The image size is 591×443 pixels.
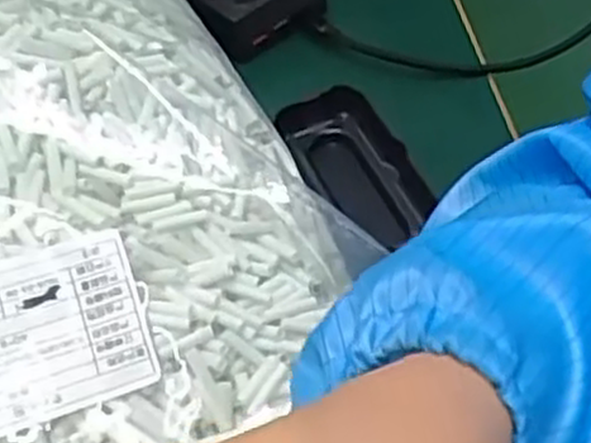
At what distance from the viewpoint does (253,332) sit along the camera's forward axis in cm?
36.1

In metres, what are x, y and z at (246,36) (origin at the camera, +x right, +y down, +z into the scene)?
(-0.029, -0.108, 0.518)

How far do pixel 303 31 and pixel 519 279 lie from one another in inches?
12.17

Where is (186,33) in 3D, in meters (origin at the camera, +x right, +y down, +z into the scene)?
(-0.052, -0.090, 0.430)

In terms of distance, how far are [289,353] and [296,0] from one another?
9.73 inches

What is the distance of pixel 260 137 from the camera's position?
0.414m

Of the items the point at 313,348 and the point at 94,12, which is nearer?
the point at 313,348

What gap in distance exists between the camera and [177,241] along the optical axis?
0.370 m

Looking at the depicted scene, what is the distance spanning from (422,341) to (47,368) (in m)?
0.164

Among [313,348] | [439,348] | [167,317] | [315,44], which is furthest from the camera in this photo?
[315,44]

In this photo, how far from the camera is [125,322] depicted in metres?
0.337

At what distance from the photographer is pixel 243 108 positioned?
41.6 centimetres

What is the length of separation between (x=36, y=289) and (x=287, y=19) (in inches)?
10.12

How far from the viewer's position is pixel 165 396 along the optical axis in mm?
341

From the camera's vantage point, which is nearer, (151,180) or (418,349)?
(418,349)

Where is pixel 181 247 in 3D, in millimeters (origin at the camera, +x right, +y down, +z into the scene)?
(-46, 10, 369)

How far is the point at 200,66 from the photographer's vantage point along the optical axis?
16.31 inches

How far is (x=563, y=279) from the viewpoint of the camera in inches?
9.93

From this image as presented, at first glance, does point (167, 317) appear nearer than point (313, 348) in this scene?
No

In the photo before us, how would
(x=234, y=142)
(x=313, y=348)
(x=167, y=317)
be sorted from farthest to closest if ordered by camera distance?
1. (x=234, y=142)
2. (x=167, y=317)
3. (x=313, y=348)

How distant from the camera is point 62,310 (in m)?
0.337

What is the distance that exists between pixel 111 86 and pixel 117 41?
0.87 inches
